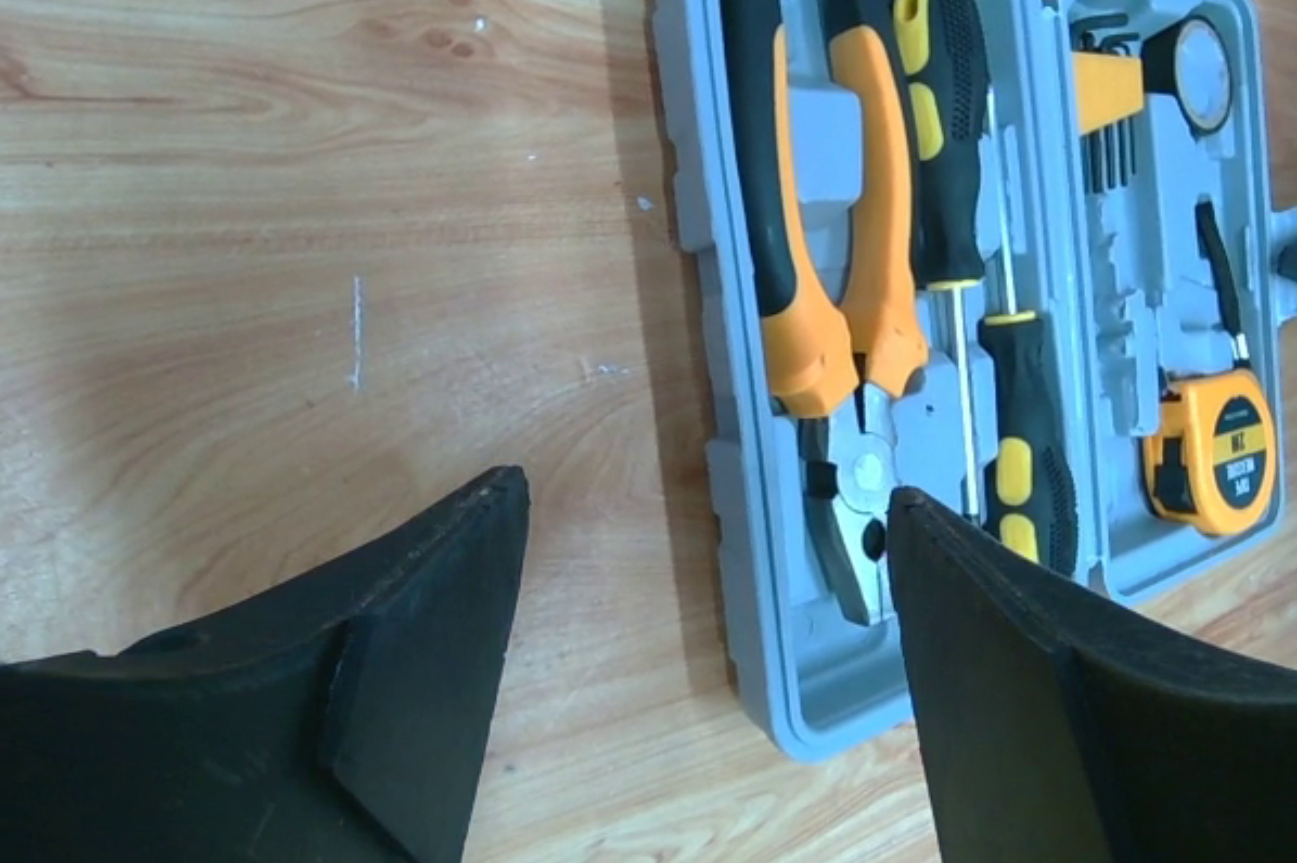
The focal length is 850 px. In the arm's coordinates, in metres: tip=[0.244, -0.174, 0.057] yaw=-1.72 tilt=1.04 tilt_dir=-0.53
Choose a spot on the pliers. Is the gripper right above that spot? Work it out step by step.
Pliers: pixel (840, 361)
Going straight down, the gripper lands at: (587, 481)
Error right in the image ~ 0.051 m
Error up in the image ~ 0.029 m
Image right, in the arm's axes = (cos(yaw), sin(yaw)) = (cos(-1.72), sin(-1.72)) = (-0.149, -0.989)
Image up, in the arm's axes = (-sin(yaw), cos(yaw)) = (0.989, -0.149)
Move = error right * image right + error up * image up = 0.051 * (-0.149, -0.989) + 0.029 * (0.989, -0.149) = (0.021, -0.055) m
Goal = tip + move = (0.244, -0.174) + (0.021, -0.055) = (0.265, -0.229) m
Distance to move = sqrt(0.021**2 + (-0.055)**2) = 0.059 m
Lined up (within 0.02 m)? 0.059 >= 0.02, so no
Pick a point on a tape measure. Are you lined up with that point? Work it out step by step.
Tape measure: pixel (1211, 449)
Going straight down, the gripper lands at: (587, 481)
Error right in the image ~ 0.220 m
Error up in the image ~ 0.011 m
Image right, in the arm's axes = (cos(yaw), sin(yaw)) = (cos(-1.72), sin(-1.72)) = (-0.149, -0.989)
Image up, in the arm's axes = (-sin(yaw), cos(yaw)) = (0.989, -0.149)
Move = error right * image right + error up * image up = 0.220 * (-0.149, -0.989) + 0.011 * (0.989, -0.149) = (-0.022, -0.219) m
Goal = tip + move = (0.244, -0.174) + (-0.022, -0.219) = (0.222, -0.393) m
Distance to move = sqrt((-0.022)**2 + (-0.219)**2) = 0.220 m
Lined up (within 0.02 m)? 0.220 >= 0.02, so no
